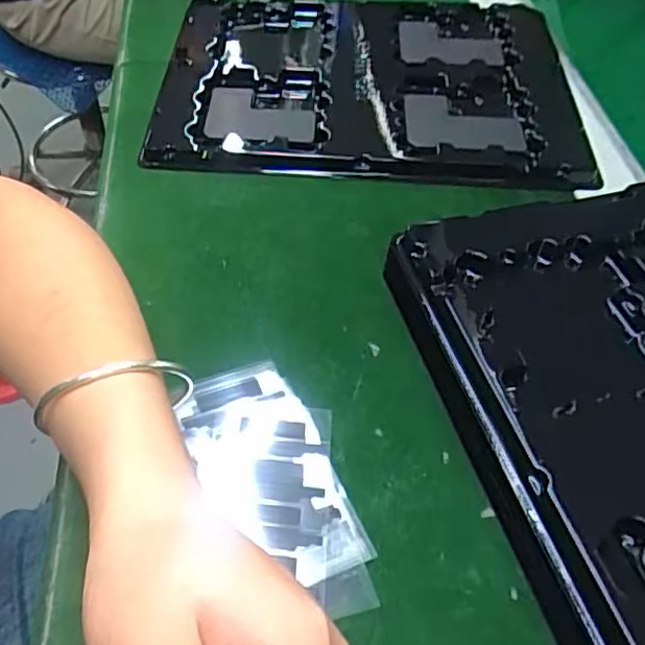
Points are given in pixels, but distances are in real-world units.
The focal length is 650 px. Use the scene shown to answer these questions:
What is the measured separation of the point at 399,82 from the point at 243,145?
13.6 cm

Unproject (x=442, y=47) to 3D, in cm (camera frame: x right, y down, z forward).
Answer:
(9.3, -21.8, 52.2)

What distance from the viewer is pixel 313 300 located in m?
0.360

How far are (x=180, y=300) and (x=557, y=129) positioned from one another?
271 mm

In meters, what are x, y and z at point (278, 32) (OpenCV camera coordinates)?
(-0.040, -0.258, 0.568)

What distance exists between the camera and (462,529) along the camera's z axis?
28.9 centimetres

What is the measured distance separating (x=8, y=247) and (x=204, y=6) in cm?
37.9

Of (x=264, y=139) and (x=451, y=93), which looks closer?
(x=264, y=139)

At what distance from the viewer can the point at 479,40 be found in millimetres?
527

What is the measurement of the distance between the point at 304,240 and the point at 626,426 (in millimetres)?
194

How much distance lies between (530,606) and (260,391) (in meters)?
0.145

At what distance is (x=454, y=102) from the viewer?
473 mm

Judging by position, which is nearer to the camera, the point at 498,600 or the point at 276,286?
the point at 498,600

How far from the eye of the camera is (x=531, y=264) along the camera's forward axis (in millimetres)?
353

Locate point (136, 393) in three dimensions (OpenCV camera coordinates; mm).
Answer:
(-69, 26, 232)

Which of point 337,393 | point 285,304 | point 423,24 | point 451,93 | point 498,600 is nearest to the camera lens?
point 498,600

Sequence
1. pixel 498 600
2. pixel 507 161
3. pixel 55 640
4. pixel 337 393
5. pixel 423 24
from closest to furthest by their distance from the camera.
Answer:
pixel 55 640 < pixel 498 600 < pixel 337 393 < pixel 507 161 < pixel 423 24

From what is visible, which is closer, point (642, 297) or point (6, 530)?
point (642, 297)

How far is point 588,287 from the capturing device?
35.8cm

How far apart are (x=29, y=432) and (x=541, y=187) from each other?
3.188 ft

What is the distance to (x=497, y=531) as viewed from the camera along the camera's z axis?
0.959 feet

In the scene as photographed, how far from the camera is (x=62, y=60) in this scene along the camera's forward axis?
1109 millimetres

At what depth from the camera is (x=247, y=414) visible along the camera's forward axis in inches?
12.30
